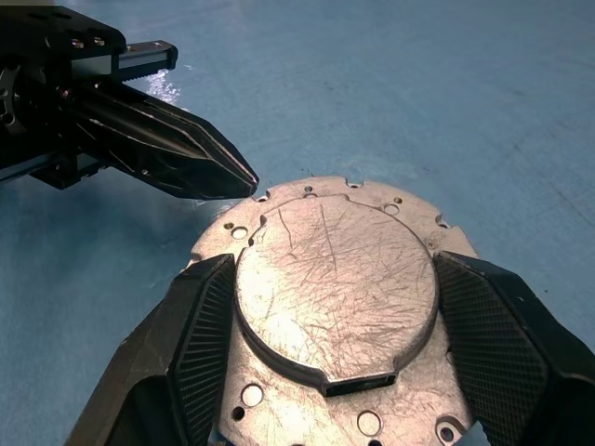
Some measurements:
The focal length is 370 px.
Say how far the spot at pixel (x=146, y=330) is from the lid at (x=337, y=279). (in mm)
49 mm

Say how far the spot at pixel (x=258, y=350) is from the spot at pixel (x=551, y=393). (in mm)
59 mm

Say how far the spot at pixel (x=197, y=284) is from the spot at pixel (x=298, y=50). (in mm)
248 mm

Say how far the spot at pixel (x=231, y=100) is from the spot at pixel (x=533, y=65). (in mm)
206 mm

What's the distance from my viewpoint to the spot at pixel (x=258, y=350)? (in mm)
89 mm

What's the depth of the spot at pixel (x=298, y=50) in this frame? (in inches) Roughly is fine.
11 in

